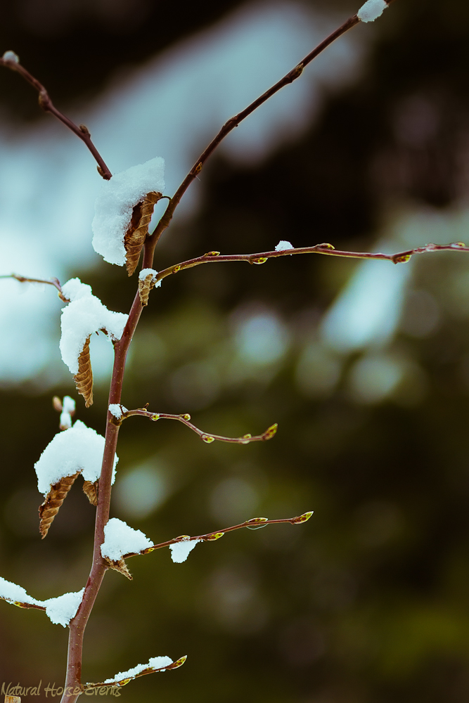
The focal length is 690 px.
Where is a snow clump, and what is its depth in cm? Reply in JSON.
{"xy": [122, 207], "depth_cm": 27.1}
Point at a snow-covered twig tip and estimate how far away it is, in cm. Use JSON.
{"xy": [140, 671], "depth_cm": 29.6}
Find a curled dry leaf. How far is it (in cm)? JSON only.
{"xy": [138, 230], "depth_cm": 26.9}
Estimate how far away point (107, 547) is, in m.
0.27
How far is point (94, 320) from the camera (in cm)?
28.0
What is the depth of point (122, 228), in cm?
27.3
